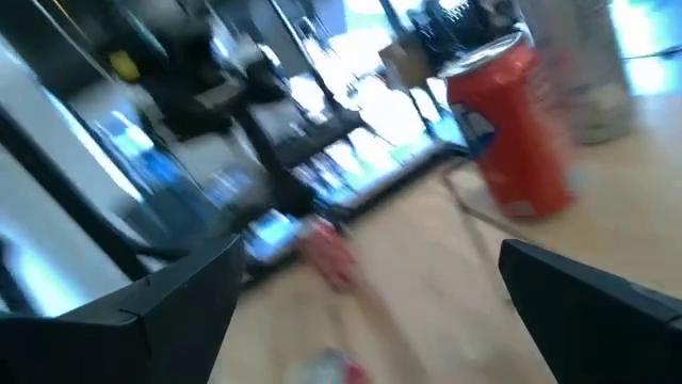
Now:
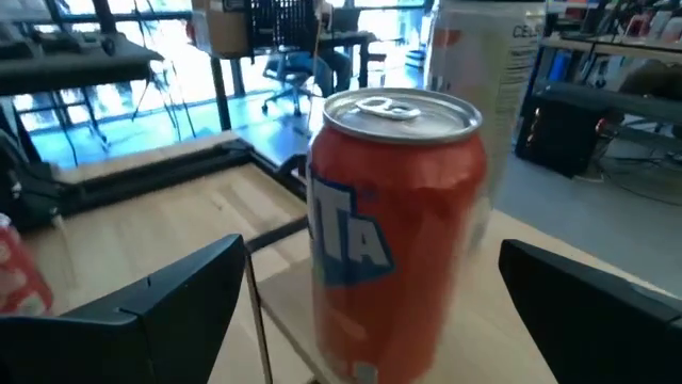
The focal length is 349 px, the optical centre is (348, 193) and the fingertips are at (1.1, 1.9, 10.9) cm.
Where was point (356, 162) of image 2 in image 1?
[463, 89]
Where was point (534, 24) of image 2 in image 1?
out of view
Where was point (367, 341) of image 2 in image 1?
[509, 181]
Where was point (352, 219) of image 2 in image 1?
[468, 115]
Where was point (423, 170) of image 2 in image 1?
[493, 77]
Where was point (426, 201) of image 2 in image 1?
[499, 91]
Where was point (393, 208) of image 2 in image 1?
[485, 100]
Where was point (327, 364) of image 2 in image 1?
[506, 217]
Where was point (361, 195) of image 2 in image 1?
[467, 101]
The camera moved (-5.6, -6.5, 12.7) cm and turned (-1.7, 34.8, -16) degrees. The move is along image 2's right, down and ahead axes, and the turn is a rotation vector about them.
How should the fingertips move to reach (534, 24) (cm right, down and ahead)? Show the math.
Match in image 1: out of view, so can't triangulate
Estimated depth ≈ 16.6 cm
Right of the camera ≈ 9.0 cm
Down from the camera ≈ -8.1 cm
Offset = (right, down, depth) - fingertips = (9.0, -8.1, 16.6) - (1.1, 1.9, 10.9) = (7.9, -10.0, 5.7) cm
Between the fingers? no
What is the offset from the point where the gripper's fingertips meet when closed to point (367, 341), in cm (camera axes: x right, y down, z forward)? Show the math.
Match in image 1: (509, 181)
Lens distortion: small
With the camera's turn undone = (509, 181) rotated by (1.7, -34.8, 16) degrees = (288, 184)
Disparity in y = 184 - 341 = -157 px
Pixels from centre = 184 - 193 = -9 px
Depth = (focal length · move down - pixels from centre · move ahead) / disparity = (349 · (-6.5) - (-9) · 12.7) / (-157) = (-2268.5 - (-114.3)) / (-157) = -2154.2 / (-157) = 13.7 cm
Right of the camera = (x - centre x) · depth / focal length = (367 - 348) · 13.7 / 349 = 0.7 cm
Down from the camera = (y - centre y) · depth / focal length = (341 - 193) · 13.7 / 349 = 5.8 cm
Offset = (right, down, depth) - fingertips = (0.7, 5.8, 13.7) - (1.1, 1.9, 10.9) = (-0.4, 3.9, 2.8) cm
Between the fingers? no
